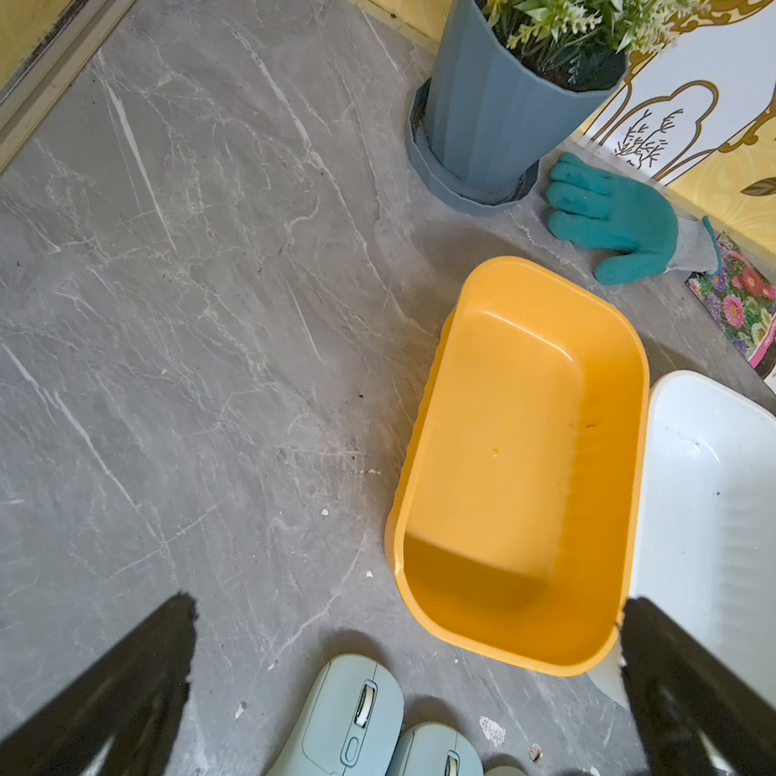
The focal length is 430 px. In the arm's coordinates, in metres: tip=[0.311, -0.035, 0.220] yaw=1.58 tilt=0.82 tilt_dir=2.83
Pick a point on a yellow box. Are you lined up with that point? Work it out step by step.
Yellow box: at (645, 376)
Spot straight below the gripper: (300, 552)
Error right in the picture ~ 0.240 m
Error up in the picture ~ 0.116 m
Picture right, in the arm's axes = (cos(yaw), sin(yaw)) = (cos(1.58), sin(1.58)) = (-0.009, 1.000)
Picture up, in the arm's axes = (-sin(yaw), cos(yaw)) = (-1.000, -0.009)
Move = error right * picture right + error up * picture up = 0.240 * (-0.009, 1.000) + 0.116 * (-1.000, -0.009) = (-0.118, 0.239) m
New position = tip + move = (0.311, -0.035) + (-0.118, 0.239) = (0.193, 0.204) m
Length of the move = sqrt((-0.118)**2 + 0.239**2) = 0.267 m
Lined up (within 0.02 m)? 0.267 >= 0.02, so no
